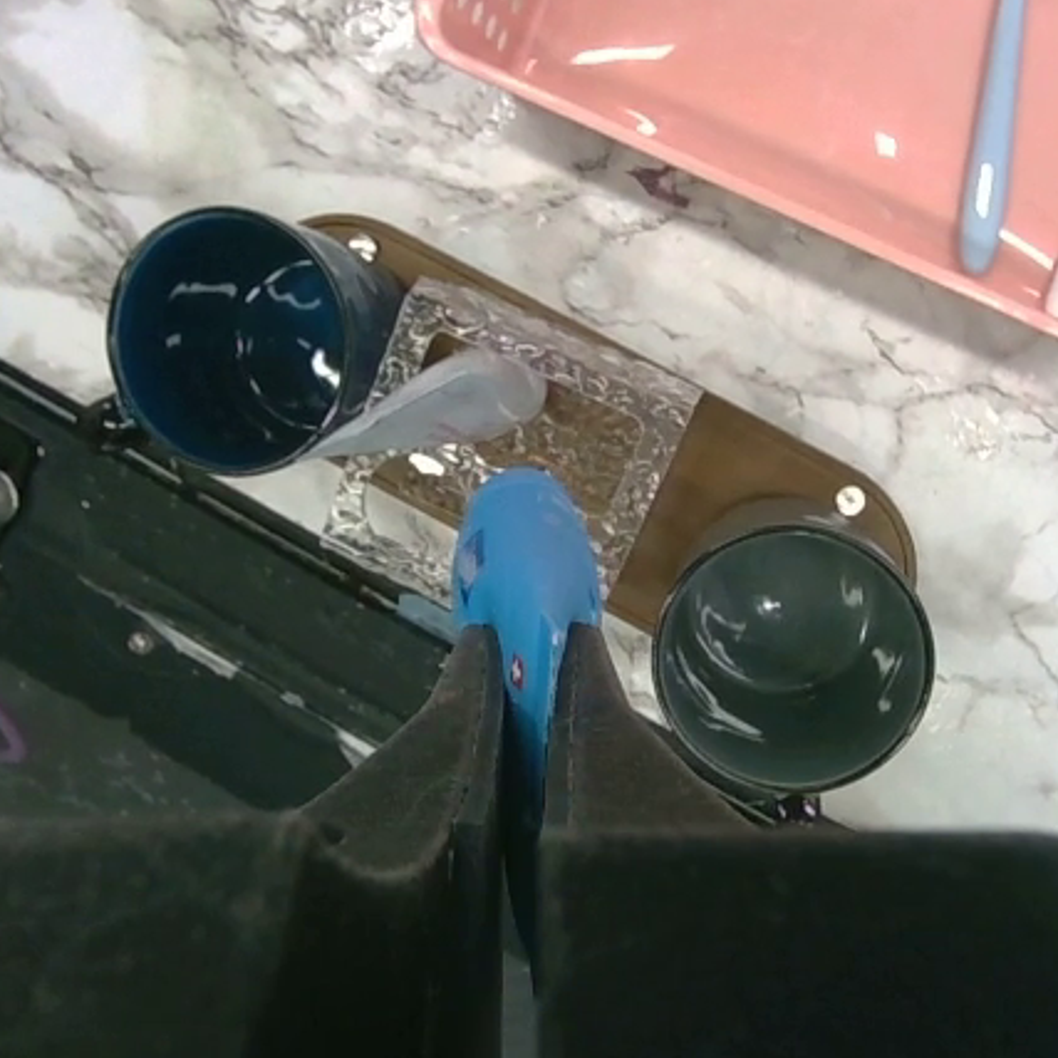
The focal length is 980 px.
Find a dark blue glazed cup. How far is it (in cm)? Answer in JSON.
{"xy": [249, 328], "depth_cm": 39.9}
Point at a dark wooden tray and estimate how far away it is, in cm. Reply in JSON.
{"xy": [734, 459], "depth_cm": 39.2}
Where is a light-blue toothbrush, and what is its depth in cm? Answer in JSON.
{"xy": [999, 105], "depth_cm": 36.6}
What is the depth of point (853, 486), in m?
0.387
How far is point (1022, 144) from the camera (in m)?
0.375
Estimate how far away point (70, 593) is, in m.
0.475
